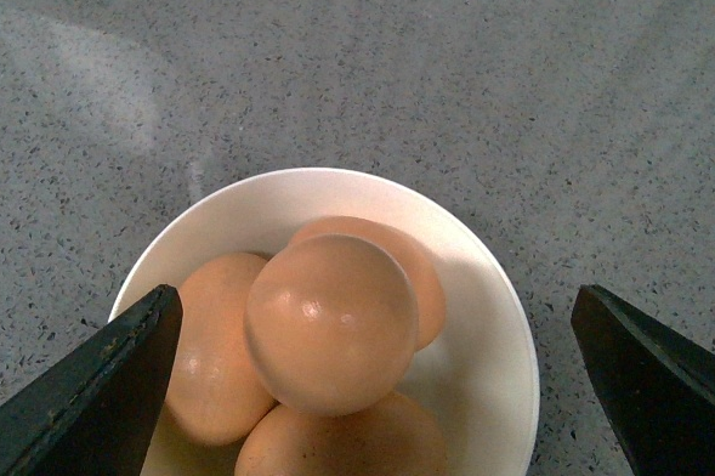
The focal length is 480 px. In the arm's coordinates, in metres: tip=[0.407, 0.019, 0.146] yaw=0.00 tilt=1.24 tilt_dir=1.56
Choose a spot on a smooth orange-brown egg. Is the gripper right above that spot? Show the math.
Smooth orange-brown egg: pixel (333, 323)
Where the gripper would land: (365, 299)
Offset right in the picture ≈ -0.006 m
Offset up in the picture ≈ -0.004 m
Picture right, in the arm's axes = (cos(yaw), sin(yaw)) = (cos(0.00), sin(0.00)) = (1.000, 0.000)
Picture up, in the arm's axes = (-sin(yaw), cos(yaw)) = (0.000, 1.000)
Move = offset right × picture right + offset up × picture up = -0.006 × (1.000, 0.000) + (-0.004) × (0.000, 1.000) = (-0.006, -0.004) m
Target = tip + move = (0.407, 0.019) + (-0.006, -0.004) = (0.401, 0.015) m
Distance to move = √((-0.006)² + (-0.004)²) = 0.007 m
Lined up (within 0.02 m)? 0.007 < 0.02, so yes
